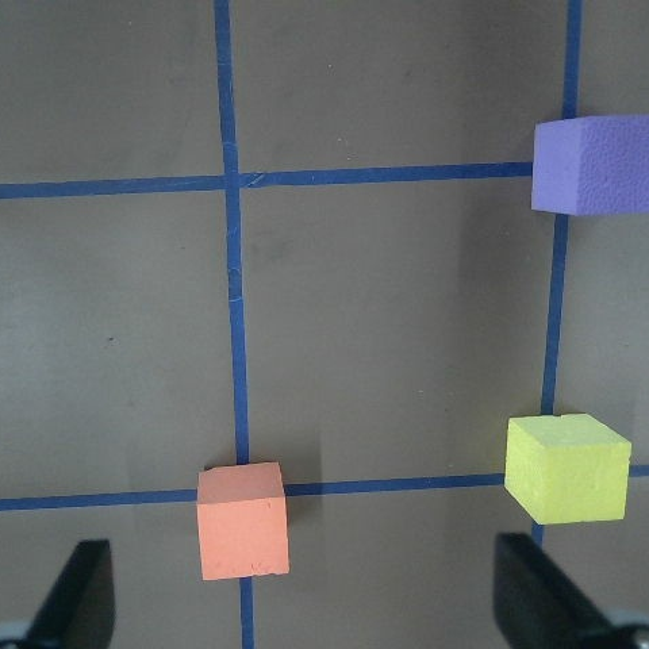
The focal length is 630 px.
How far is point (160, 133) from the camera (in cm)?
43.1
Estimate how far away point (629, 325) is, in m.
0.472
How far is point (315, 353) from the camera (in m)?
0.470
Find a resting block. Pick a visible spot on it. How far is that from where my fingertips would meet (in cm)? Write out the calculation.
Where the fingertips would meet: at (299, 550), depth: about 16.0 cm
Resting block: at (596, 165), depth: about 38.5 cm
Forward = object depth - fingertip depth = 38.5 - 16.0 = 22.5 cm
Right of the fingertips: about 19.9 cm
Down from the fingertips: about -15.5 cm
Straight-line distance = sqrt(forward^2 + right^2 + down^2) = sqrt(22.5^2 + 19.9^2 + (-15.5)^2) = 33.8 cm
